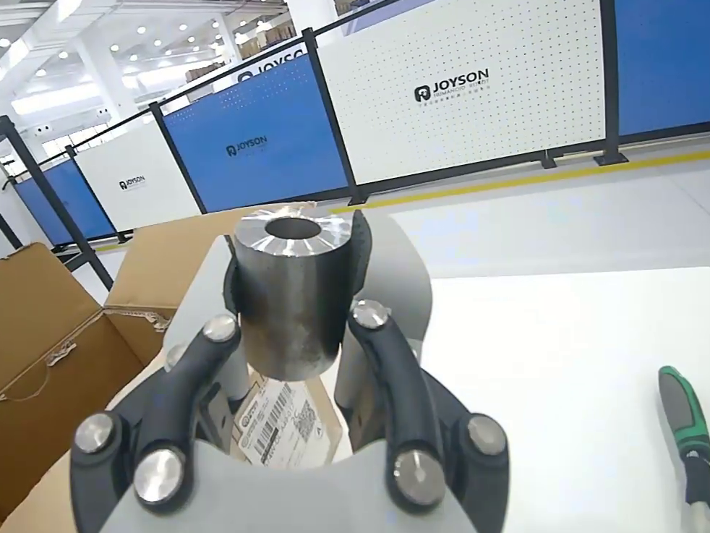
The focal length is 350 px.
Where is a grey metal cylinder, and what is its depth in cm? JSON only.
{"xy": [295, 256], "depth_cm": 9.3}
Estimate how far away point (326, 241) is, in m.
0.100
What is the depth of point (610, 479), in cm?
23.7
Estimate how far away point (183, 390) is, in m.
0.068
